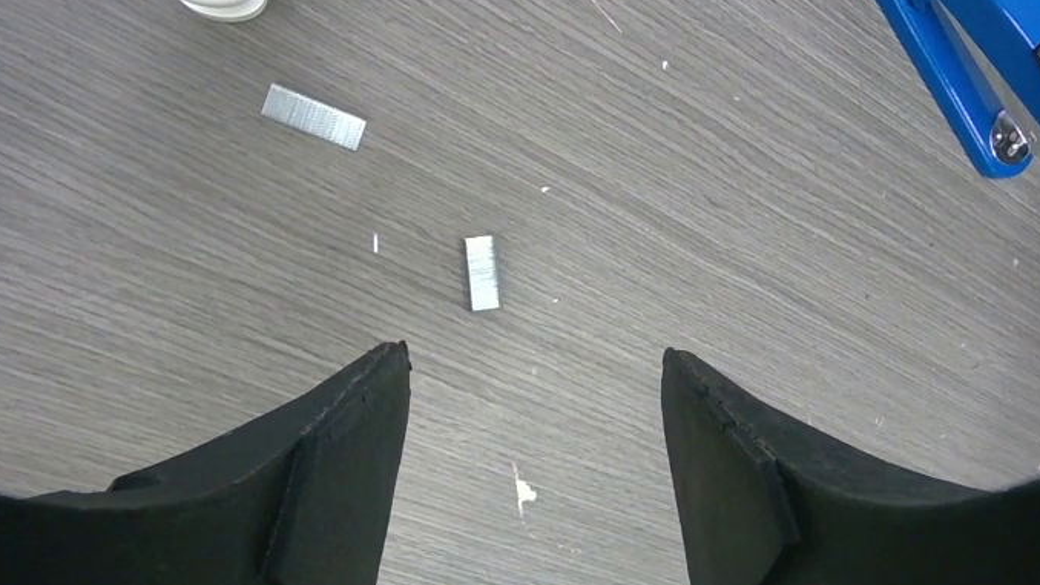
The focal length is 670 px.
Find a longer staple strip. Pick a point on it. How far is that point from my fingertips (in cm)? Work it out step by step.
Where the fingertips would meet: pixel (532, 360), depth ≈ 14.9 cm
Longer staple strip: pixel (298, 111), depth ≈ 23.5 cm
Forward = object depth − fingertip depth = 23.5 − 14.9 = 8.6 cm
Right of the fingertips ≈ -8.5 cm
Down from the fingertips ≈ -7.8 cm
Distance = √(forward² + right² + down²) = √(8.6² + (-8.5)² + (-7.8)²) = 14.4 cm
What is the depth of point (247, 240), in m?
0.237
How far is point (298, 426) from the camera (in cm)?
9.4
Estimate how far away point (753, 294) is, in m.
0.301
